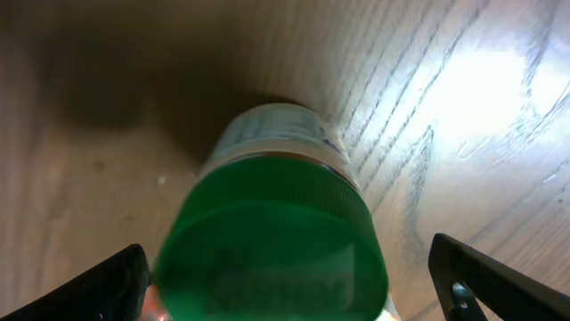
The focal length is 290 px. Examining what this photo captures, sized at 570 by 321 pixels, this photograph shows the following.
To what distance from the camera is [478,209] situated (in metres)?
0.167

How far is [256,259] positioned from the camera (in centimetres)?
7.2

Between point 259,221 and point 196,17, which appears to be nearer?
point 259,221

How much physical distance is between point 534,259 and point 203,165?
0.214m

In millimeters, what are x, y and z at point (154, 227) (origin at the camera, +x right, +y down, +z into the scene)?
(-81, 43, 181)

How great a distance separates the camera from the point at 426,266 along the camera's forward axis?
0.616 ft

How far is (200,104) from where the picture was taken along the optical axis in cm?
14.5

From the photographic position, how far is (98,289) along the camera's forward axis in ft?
0.236

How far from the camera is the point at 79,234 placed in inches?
7.33

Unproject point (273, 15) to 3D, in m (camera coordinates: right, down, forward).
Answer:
(-0.004, -0.063, 0.126)

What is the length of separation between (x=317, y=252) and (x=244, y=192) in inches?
0.92

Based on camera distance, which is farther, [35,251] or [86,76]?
[35,251]

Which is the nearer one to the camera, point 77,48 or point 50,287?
point 77,48

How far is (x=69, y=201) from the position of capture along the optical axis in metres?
0.175

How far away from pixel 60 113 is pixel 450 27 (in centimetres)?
19.4

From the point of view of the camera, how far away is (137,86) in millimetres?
142

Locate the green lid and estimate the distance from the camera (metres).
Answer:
(277, 241), 0.070 metres
